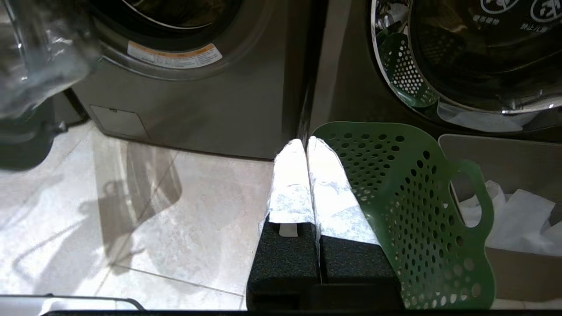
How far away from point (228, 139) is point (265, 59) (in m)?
0.308

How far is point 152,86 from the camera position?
746 millimetres

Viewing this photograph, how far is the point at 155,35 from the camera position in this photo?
0.708 meters

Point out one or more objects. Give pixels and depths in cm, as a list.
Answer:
- basket [404, 197]: 69.7 cm

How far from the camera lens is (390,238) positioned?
29.60 inches

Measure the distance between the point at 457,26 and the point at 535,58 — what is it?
16.2 cm

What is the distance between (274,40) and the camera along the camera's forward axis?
0.608 meters

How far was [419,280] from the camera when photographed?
0.620m

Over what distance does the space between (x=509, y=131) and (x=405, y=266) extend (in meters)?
0.377

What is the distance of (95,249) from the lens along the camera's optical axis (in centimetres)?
73.1

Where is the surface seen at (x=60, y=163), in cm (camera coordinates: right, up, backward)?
(-71.2, -2.0, -90.2)

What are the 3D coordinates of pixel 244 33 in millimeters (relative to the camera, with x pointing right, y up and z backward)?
(-82, 270, -615)

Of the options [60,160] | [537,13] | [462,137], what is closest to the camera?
[537,13]

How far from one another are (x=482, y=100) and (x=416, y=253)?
35.3cm

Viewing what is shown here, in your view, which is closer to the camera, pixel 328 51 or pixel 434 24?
pixel 434 24

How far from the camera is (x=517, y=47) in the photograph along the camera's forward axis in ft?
1.619

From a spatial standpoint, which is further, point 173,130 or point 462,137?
point 173,130

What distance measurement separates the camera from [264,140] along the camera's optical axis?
859 mm
